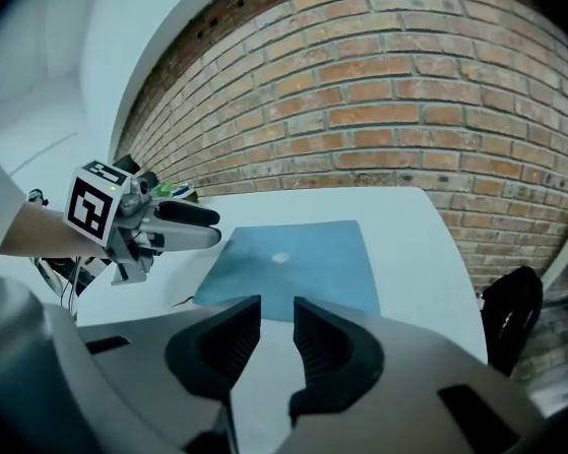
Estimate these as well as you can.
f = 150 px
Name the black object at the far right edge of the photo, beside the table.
It looks like a black bag or backpack.

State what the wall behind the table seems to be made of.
The wall seems to be made of bricks with mortar between them.

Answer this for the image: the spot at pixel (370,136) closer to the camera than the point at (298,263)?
No.

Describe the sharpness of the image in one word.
Soft

